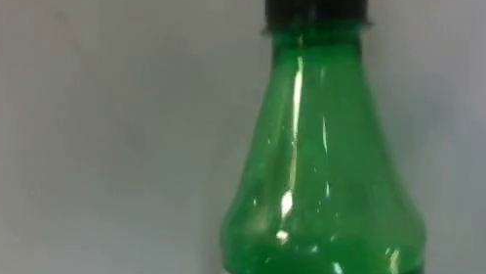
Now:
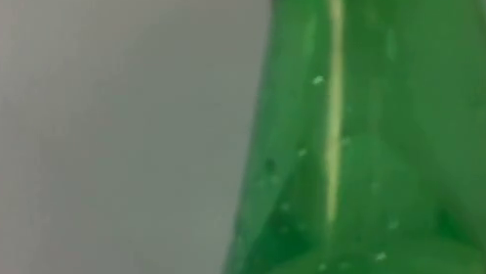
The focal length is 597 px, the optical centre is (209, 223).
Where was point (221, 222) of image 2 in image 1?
[236, 189]
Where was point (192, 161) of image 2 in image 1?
[223, 152]
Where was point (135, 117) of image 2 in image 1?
[194, 125]
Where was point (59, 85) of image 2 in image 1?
[156, 104]
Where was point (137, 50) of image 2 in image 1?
[199, 89]
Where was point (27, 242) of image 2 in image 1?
[127, 192]
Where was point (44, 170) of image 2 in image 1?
[142, 151]
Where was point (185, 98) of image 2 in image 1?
[222, 117]
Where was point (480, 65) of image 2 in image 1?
[378, 112]
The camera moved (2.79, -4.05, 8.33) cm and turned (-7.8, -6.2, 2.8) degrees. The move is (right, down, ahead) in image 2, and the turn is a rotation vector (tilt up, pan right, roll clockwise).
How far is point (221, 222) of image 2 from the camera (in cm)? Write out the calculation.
In image 1: (236, 189)
Lens distortion: small
With the camera's turn undone = (236, 189) rotated by (7.8, 6.2, -2.8) degrees = (299, 103)
Disparity in y = 103 - 222 = -119 px
Pixels from centre = 103 - 223 = -120 px
Depth = (focal length · move down - pixels from centre · move ahead) / disparity = (597 · (-4.05) - (-120) · 8.33) / (-119) = (-2417.85 - (-999.6)) / (-119) = -1418.25 / (-119) = 11.9 cm
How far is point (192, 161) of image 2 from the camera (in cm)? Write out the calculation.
In image 1: (223, 152)
Lens distortion: small
With the camera's turn undone = (223, 152) rotated by (7.8, 6.2, -2.8) degrees = (284, 64)
Disparity in y = 64 - 161 = -97 px
Pixels from centre = 64 - 223 = -159 px
Depth = (focal length · move down - pixels from centre · move ahead) / disparity = (597 · (-4.05) - (-159) · 8.33) / (-97) = (-2417.85 - (-1324.47)) / (-97) = -1093.38 / (-97) = 11.3 cm
